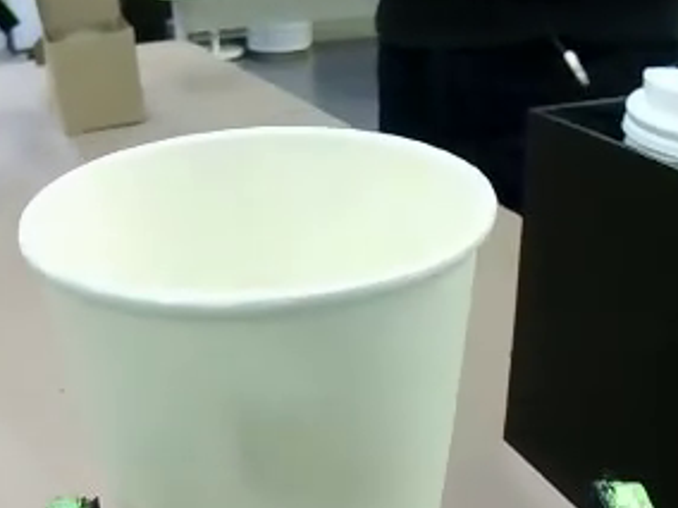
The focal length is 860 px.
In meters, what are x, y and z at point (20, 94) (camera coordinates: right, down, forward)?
(-0.376, -0.193, 0.976)

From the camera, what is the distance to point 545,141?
0.292 m

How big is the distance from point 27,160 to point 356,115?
3.337 meters

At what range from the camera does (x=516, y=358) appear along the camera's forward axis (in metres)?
0.337

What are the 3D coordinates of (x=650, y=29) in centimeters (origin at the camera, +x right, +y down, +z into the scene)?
(25.1, -18.2, 65.7)

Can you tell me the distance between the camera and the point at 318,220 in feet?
0.653

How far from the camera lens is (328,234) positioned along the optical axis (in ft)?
0.653

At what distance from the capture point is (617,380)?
11.16 inches

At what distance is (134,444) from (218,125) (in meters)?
0.688

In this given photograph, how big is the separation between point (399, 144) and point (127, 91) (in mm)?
671

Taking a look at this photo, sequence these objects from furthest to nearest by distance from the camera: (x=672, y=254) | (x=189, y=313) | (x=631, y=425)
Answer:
(x=631, y=425) > (x=672, y=254) > (x=189, y=313)

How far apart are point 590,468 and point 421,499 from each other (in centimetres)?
16.6

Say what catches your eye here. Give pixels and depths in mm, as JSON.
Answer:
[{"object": "cup", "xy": [268, 420], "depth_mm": 132}]

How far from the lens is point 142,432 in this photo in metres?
0.137

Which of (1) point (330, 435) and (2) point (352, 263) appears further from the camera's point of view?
(2) point (352, 263)

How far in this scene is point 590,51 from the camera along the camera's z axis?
26.23 inches

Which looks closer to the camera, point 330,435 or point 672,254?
point 330,435

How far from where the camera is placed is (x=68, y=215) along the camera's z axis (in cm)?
16.5
